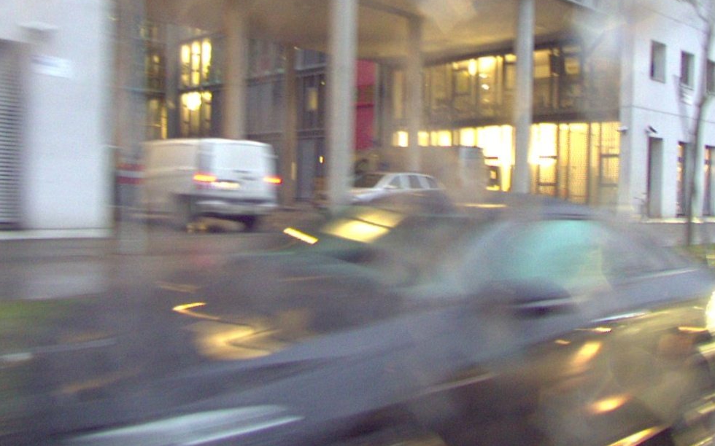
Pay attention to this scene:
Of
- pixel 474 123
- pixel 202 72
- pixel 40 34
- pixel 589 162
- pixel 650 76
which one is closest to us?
pixel 40 34

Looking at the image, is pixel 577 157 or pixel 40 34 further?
pixel 577 157

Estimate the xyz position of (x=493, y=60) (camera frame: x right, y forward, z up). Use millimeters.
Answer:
(6003, 32663, 6985)

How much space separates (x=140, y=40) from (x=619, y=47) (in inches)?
909

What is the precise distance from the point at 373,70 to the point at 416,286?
3388 cm

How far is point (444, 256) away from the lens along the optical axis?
4681 mm

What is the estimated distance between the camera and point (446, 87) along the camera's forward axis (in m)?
34.3

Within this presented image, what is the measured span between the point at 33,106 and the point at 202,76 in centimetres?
3899

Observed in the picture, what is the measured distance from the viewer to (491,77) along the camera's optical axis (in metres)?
39.6

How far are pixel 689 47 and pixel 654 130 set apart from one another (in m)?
4.58

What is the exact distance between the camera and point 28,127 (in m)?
11.5

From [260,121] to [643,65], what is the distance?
23.9 metres

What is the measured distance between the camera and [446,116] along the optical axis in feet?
113

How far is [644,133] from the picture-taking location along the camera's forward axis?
2707 cm

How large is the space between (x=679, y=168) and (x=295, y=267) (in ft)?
94.7

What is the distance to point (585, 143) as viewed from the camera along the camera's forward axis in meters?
29.9

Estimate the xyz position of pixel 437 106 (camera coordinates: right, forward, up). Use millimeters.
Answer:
(3783, 34892, 5388)

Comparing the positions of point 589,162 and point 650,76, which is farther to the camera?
point 589,162

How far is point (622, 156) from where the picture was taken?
88.4 ft

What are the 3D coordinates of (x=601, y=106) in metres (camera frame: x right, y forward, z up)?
(9.46, 29.05, 4.41)

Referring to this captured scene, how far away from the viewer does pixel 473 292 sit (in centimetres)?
527

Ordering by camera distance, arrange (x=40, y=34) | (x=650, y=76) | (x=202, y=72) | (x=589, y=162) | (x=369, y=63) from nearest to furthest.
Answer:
(x=40, y=34)
(x=650, y=76)
(x=589, y=162)
(x=369, y=63)
(x=202, y=72)
